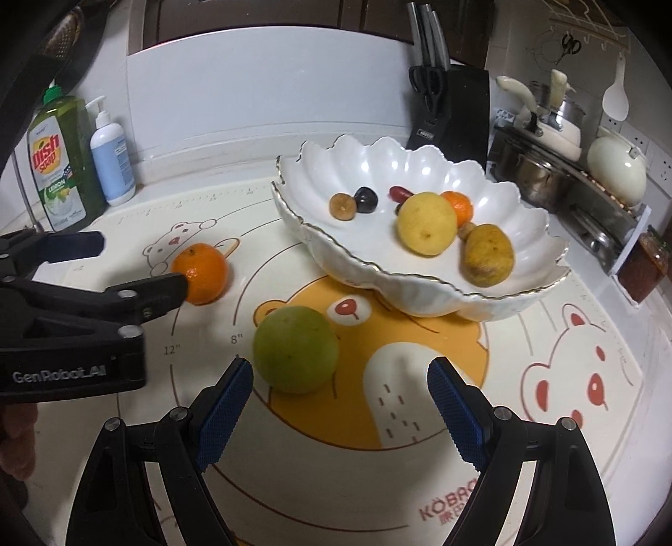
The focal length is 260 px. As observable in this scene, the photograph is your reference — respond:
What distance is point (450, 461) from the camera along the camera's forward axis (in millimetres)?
117

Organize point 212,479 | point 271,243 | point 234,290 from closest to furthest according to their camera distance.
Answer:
point 212,479 < point 234,290 < point 271,243

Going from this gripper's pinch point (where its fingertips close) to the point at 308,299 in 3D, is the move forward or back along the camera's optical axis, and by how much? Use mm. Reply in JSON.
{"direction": "forward", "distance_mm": 64}

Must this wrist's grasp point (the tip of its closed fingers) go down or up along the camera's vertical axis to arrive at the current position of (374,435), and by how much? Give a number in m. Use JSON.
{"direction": "down", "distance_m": 0.046}

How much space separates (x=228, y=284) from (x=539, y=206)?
1.932 ft

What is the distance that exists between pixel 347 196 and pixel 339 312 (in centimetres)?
12.0

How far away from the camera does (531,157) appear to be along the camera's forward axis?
0.368 meters

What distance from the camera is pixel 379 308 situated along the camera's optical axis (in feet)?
0.635

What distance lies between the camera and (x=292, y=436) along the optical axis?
12.4cm

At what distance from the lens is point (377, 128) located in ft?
1.413

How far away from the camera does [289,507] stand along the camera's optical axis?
9.6 centimetres

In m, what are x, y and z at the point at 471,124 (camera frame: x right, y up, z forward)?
(0.233, 0.291, 0.348)

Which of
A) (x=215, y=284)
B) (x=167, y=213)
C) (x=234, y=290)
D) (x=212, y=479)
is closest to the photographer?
(x=212, y=479)

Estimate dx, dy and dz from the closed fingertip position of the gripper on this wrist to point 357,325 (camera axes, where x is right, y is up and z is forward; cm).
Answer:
(1.2, 1.1, 5.1)

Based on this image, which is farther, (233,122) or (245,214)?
(233,122)

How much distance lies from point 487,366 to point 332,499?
13.8cm

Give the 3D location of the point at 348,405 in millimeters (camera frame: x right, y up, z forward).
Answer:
(5, -68, 140)

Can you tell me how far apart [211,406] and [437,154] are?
1.194 ft

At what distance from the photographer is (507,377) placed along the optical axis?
15.7 cm

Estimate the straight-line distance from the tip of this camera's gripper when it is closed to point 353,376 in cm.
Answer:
3.1

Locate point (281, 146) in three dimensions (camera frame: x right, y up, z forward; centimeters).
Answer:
(-9.9, 24.4, 38.9)

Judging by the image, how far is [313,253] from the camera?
6.32 inches

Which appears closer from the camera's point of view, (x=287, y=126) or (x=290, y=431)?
(x=290, y=431)

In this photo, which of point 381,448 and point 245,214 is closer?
point 381,448

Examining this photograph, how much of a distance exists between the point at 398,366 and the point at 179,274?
141 millimetres

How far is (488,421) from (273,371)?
0.100 m

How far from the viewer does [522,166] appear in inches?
15.43
